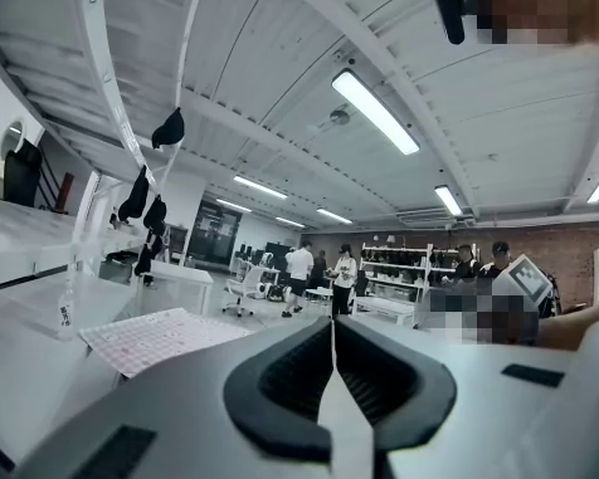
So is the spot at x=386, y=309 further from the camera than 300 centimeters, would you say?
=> No.
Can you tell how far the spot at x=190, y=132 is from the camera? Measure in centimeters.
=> Roughly 290.6 centimeters.
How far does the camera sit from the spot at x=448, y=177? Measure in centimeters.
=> Roughly 234.9 centimeters.
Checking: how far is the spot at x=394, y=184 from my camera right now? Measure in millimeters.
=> Roughly 3086 millimeters.
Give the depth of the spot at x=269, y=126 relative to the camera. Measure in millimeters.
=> Roughly 2444 millimeters.
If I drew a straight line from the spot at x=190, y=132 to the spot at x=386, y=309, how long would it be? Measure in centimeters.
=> Roughly 408.6 centimeters.
